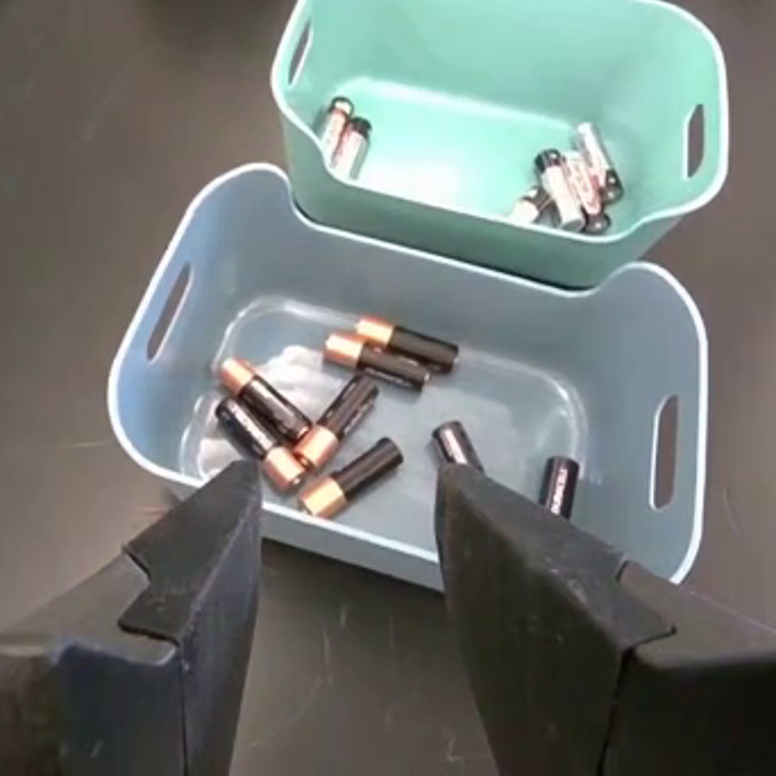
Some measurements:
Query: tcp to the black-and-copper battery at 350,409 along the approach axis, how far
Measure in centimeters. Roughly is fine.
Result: 20 cm
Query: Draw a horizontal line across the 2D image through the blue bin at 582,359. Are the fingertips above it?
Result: no
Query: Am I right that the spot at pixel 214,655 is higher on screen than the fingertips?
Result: no
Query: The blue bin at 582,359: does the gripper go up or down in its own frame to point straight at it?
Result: down
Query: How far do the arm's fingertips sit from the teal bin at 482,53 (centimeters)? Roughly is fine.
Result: 37 cm
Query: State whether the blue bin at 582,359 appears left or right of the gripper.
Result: right
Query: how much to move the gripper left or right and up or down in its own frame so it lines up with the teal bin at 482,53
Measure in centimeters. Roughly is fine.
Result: right: 10 cm, up: 8 cm
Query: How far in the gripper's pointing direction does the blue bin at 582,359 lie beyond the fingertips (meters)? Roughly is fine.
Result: 0.21 m
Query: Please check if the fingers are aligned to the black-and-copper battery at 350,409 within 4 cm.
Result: no
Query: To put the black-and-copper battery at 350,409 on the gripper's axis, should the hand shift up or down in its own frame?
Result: down
